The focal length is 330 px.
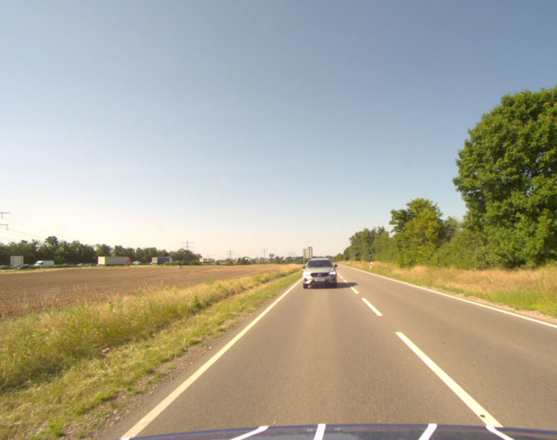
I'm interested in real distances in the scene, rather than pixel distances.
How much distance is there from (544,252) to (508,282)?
1.84m

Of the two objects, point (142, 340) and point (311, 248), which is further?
point (311, 248)

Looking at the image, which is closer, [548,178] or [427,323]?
[427,323]

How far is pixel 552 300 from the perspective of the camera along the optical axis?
8.11m

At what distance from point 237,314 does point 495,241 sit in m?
12.8

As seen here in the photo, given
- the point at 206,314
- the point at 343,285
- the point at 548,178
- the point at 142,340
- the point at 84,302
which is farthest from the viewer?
the point at 343,285

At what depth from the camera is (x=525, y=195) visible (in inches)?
537

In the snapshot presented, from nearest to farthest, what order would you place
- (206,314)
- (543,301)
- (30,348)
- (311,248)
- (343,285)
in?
(30,348) → (543,301) → (206,314) → (343,285) → (311,248)

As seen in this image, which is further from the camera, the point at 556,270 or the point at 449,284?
the point at 449,284

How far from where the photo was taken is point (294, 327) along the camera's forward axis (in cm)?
791

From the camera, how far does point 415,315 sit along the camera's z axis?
28.3 ft

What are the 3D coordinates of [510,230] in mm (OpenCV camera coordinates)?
(10802, 461, 14009)

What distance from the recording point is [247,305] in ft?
41.9

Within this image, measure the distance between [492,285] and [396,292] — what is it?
4.65 metres

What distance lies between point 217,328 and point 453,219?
32.6 metres

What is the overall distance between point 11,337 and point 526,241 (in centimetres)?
1722

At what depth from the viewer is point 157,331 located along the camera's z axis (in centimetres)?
852

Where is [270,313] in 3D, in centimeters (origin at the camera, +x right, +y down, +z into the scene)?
(-22, 302, 1041)

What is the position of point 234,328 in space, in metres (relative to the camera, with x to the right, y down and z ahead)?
(-1.07, 2.75, 8.25)

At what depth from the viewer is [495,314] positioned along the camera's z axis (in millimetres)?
8076

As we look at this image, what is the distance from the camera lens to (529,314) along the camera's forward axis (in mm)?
8081

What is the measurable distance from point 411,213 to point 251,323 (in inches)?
1157

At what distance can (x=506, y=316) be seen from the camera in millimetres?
7855
